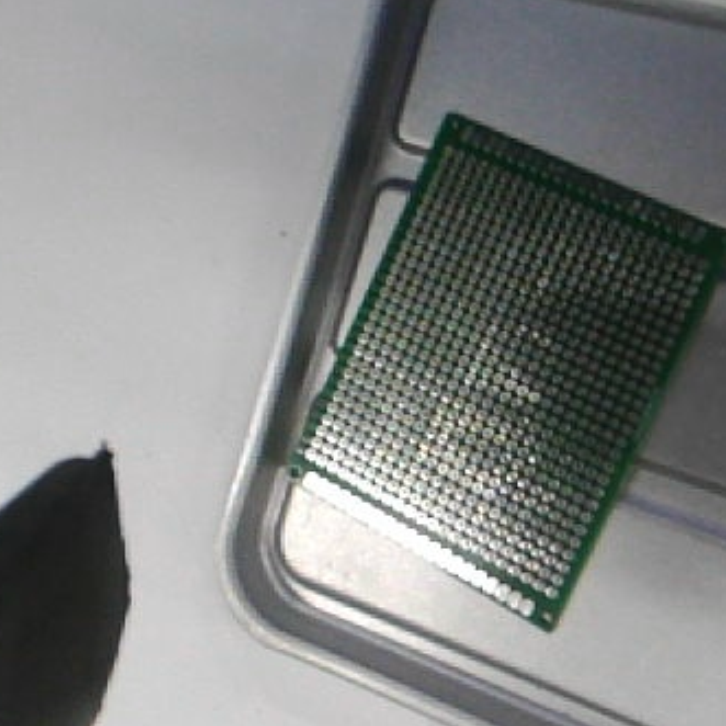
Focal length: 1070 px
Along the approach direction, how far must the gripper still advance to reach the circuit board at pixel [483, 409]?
7.3 cm
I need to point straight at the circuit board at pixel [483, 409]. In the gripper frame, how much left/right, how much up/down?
right 1.0 cm / down 2.8 cm
